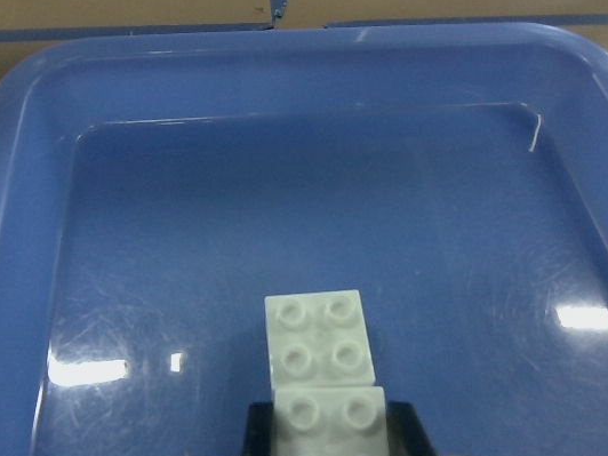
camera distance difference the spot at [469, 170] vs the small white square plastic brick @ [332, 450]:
96 mm
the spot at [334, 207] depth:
224 mm
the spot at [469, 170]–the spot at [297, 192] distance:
77 mm
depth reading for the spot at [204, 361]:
183 mm
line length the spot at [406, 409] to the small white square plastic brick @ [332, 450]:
24 mm
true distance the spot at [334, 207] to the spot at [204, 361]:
83 mm
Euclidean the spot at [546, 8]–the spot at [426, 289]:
211 mm
